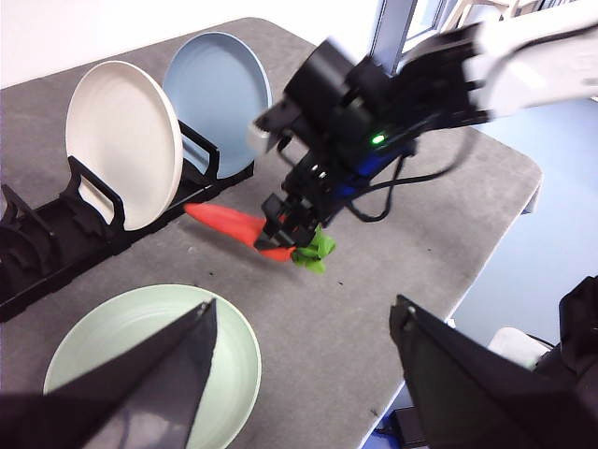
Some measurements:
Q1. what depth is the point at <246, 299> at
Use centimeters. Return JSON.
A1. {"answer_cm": 51.4}

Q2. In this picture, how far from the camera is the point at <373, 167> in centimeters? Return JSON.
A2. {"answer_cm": 37.1}

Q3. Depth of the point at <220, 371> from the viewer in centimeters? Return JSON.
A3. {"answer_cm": 44.2}

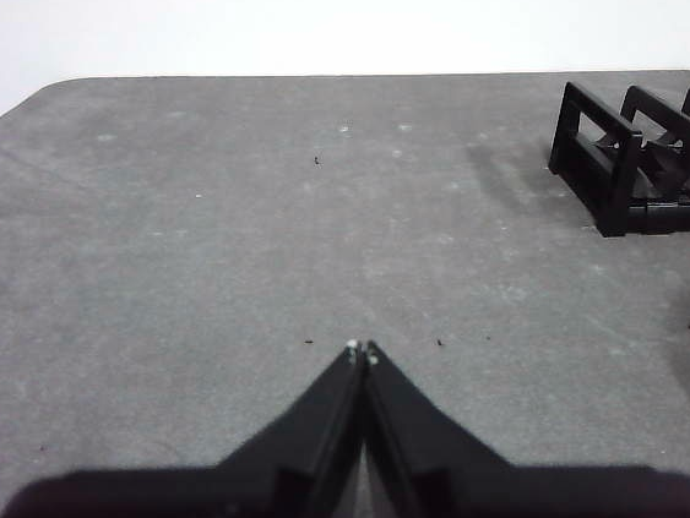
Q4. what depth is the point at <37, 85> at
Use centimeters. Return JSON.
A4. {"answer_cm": 72.8}

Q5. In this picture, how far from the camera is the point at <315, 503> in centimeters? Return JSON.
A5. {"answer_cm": 7.7}

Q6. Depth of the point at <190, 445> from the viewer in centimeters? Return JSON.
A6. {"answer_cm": 25.5}

